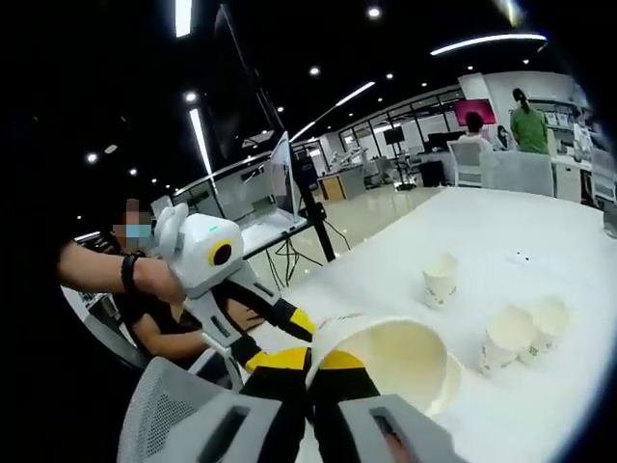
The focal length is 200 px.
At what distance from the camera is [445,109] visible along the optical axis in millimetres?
3087

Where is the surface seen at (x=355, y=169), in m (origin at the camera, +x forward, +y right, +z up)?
(4.401, 1.058, 1.793)

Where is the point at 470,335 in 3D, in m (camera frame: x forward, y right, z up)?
(0.219, 0.252, -0.140)

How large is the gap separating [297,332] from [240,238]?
12.6 centimetres

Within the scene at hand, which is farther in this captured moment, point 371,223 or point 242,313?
point 371,223

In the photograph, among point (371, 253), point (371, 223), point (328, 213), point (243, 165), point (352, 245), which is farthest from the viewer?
point (243, 165)

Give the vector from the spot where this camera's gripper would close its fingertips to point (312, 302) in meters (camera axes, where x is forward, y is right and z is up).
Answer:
(0.337, -0.004, -0.077)

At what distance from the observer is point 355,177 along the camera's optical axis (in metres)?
4.412

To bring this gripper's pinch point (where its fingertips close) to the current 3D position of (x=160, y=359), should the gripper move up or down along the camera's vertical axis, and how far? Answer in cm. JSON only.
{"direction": "down", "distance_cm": 11.0}

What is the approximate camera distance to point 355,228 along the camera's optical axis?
2826 mm

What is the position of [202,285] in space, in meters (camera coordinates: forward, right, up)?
(0.170, -0.101, -0.037)

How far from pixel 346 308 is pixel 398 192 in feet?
13.157

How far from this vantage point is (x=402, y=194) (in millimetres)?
3594

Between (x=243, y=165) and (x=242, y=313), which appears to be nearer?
(x=242, y=313)

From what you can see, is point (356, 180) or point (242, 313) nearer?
point (242, 313)

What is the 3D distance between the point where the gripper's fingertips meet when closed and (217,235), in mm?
119

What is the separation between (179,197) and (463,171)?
20.063ft

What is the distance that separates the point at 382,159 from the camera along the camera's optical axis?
15.363 ft

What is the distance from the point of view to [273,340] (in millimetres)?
384

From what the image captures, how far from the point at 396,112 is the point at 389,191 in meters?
2.416

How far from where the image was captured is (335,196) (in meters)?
4.663

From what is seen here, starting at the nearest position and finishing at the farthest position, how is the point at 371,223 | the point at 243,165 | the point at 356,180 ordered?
the point at 371,223 < the point at 356,180 < the point at 243,165

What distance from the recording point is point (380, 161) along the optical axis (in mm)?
4677

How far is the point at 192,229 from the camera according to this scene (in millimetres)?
159

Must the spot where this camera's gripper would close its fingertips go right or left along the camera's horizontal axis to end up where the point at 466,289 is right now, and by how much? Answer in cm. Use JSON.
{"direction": "right", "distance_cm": 29.5}

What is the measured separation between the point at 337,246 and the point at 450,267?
224.4 centimetres

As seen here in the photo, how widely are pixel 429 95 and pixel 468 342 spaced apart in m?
5.415
